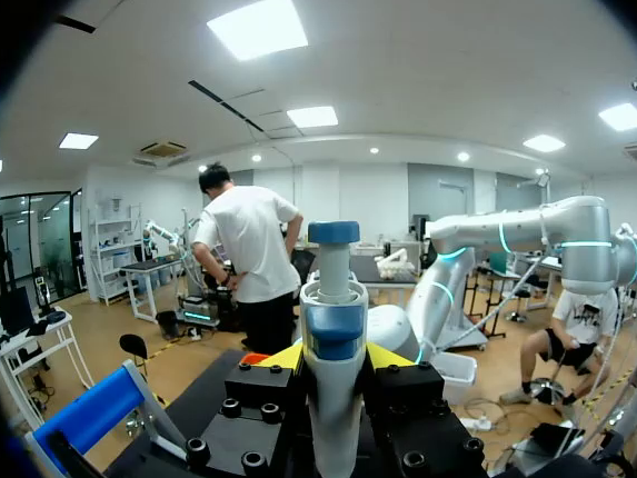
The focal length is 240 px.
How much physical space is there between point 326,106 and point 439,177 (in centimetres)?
360.6

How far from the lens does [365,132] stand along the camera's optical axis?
3.53m

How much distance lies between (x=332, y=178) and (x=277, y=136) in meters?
1.88

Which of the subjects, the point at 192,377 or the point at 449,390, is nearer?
the point at 449,390

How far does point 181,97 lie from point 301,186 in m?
3.80

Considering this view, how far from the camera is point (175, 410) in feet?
1.41

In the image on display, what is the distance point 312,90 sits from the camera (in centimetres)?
219.9

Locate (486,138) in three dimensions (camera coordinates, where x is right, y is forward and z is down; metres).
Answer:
(2.683, 2.883, -1.716)

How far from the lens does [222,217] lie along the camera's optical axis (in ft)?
3.76

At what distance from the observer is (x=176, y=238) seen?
8.086ft

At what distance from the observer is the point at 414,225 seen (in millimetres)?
5141

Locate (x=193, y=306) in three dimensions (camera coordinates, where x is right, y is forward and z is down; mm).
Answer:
(-1475, 2423, 760)

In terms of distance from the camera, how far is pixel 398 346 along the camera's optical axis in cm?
33.0

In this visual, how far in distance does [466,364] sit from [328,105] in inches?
117.86

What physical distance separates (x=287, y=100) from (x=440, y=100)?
1767mm

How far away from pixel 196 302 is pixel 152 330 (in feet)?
2.48

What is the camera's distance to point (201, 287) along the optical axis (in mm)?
2733

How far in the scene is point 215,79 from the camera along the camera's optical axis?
1713mm

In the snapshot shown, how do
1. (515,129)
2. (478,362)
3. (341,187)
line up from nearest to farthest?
(478,362) < (515,129) < (341,187)

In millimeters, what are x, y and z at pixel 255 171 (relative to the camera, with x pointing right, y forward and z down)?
(-1610, 5685, -1714)

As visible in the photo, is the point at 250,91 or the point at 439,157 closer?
the point at 250,91

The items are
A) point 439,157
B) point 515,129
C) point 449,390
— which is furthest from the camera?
point 439,157

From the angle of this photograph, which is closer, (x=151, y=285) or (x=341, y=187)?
(x=151, y=285)
